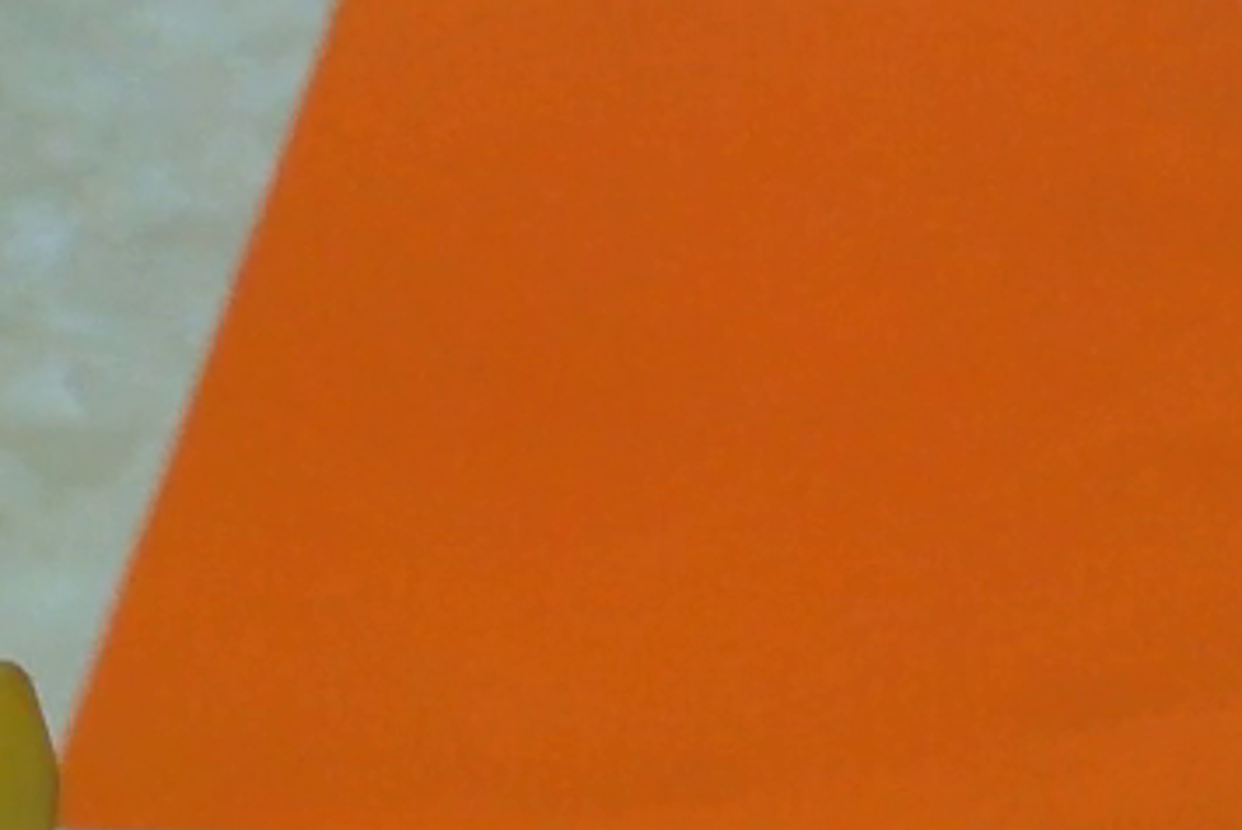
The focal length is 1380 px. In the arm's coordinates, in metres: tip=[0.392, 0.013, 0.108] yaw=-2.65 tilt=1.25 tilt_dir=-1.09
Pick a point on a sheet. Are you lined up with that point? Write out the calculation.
Sheet: pixel (795, 407)
Spot straight below the gripper: below the image
Gap right in the image ≈ 0.013 m
Gap up in the image ≈ 0.100 m
Image right, in the arm's axes = (cos(yaw), sin(yaw)) = (cos(-2.65), sin(-2.65)) = (-0.882, -0.472)
Image up, in the arm's axes = (-sin(yaw), cos(yaw)) = (0.472, -0.882)
Move = gap right × image right + gap up × image up = 0.013 × (-0.882, -0.472) + 0.100 × (0.472, -0.882) = (0.036, -0.094) m
New position = tip + move = (0.392, 0.013) + (0.036, -0.094) = (0.428, -0.081) m
Length of the move = √(0.036² + (-0.094)²) = 0.101 m
Lined up (within 0.02 m)? 0.101 ≥ 0.02, so no
